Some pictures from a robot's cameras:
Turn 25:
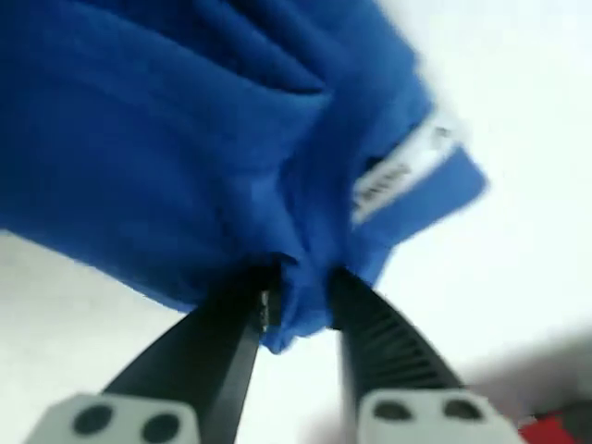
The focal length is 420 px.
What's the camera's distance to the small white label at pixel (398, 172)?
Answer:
11.2 centimeters
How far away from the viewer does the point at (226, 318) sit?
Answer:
10.5 centimeters
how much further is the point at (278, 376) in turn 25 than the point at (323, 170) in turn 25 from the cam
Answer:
3.8 centimeters
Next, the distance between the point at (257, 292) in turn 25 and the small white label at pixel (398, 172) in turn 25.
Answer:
5.1 centimeters
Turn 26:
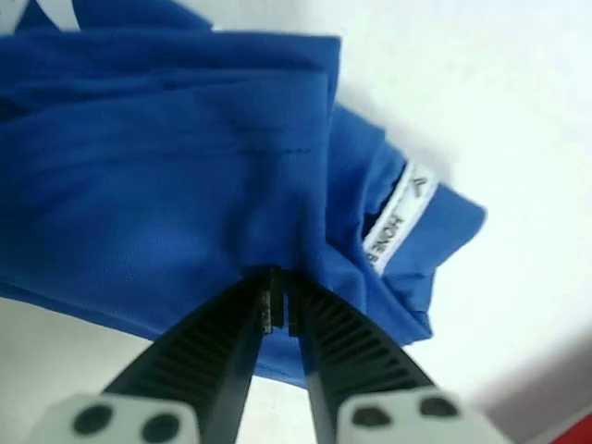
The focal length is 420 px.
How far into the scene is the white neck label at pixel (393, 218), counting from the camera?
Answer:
12.6 centimeters
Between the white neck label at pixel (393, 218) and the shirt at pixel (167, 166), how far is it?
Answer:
7.0 centimeters
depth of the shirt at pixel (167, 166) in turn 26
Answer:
12.8 centimeters
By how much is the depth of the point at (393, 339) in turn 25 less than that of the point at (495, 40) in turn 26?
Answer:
2.4 centimeters
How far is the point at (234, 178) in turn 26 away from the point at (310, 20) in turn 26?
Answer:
5.0 centimeters
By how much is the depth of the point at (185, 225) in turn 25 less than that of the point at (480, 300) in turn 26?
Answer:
2.9 centimeters
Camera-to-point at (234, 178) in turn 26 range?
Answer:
12.8 centimeters
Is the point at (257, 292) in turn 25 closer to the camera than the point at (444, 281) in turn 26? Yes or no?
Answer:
Yes
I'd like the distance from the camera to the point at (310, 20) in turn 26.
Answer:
12.0 centimeters
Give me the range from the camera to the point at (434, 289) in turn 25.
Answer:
13.8 centimeters
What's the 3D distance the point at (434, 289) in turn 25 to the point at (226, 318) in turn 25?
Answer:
7.1 centimeters
